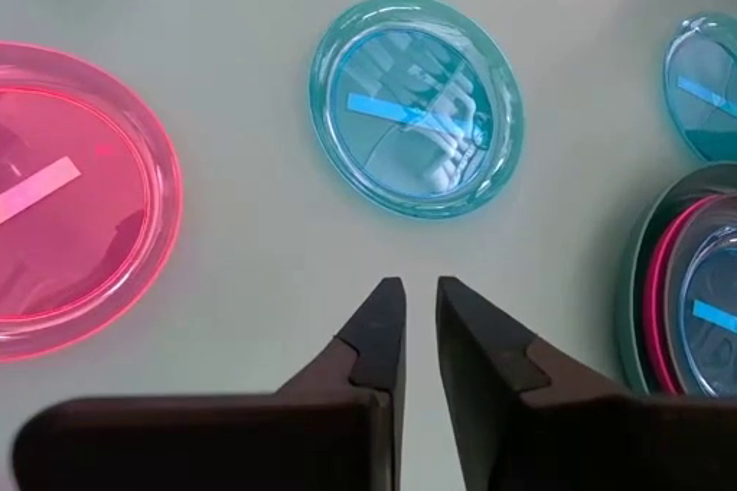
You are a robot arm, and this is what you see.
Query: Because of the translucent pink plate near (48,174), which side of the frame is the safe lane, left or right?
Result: Right.
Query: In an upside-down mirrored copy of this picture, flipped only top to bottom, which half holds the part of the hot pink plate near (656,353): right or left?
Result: Right.
